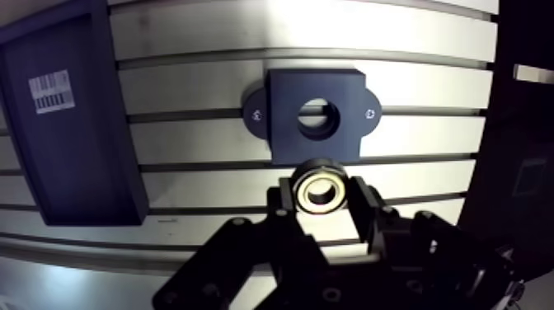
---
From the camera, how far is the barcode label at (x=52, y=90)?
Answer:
24.1 centimetres
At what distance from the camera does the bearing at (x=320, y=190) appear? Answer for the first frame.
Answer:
17.9 centimetres
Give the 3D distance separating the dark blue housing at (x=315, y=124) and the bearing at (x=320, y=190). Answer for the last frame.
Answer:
10.2 centimetres
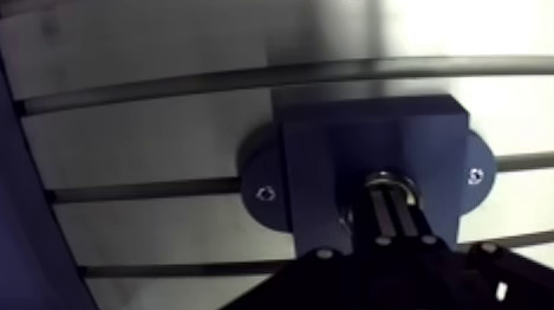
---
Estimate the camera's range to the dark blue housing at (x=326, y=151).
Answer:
17.6 centimetres
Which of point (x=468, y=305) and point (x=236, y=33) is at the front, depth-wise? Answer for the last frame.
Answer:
point (x=468, y=305)
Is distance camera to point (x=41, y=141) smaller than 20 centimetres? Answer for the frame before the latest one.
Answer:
no
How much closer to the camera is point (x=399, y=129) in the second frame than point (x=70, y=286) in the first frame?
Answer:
17.5 centimetres
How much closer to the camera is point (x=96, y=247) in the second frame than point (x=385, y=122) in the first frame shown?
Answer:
4.3 centimetres
